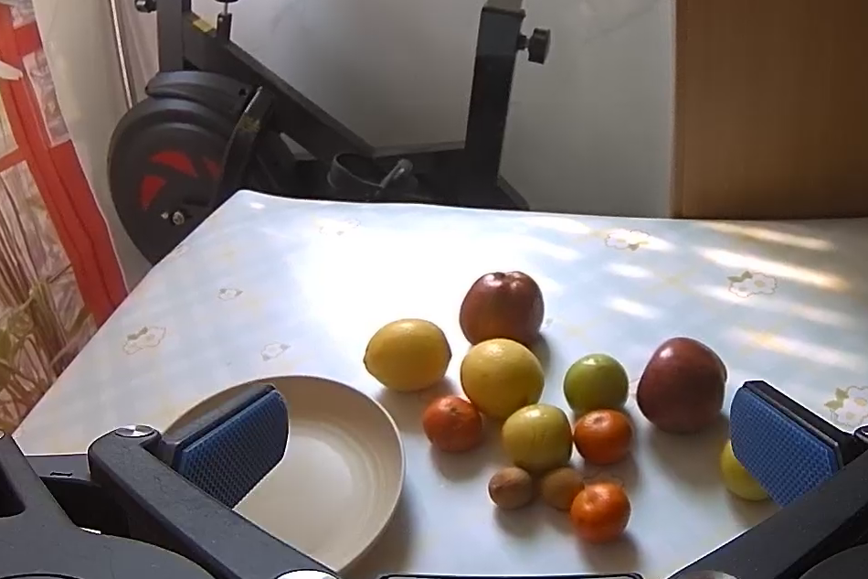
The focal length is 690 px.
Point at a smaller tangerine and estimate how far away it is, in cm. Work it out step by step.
Pixel: (603, 433)
Endpoints: (574, 436), (632, 436)
Size in the image = 632 - 574 = 58 px
Real size ≈ 3.9 cm
Depth = focal length × real size / size in the image = 690 × 3.9 / 58 = 46.4 cm
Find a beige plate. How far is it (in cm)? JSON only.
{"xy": [329, 498], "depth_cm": 42.9}
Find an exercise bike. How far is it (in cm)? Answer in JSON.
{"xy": [217, 123], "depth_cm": 113.5}
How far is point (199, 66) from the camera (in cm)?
111.6
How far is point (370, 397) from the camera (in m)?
0.474
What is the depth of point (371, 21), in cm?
132.5
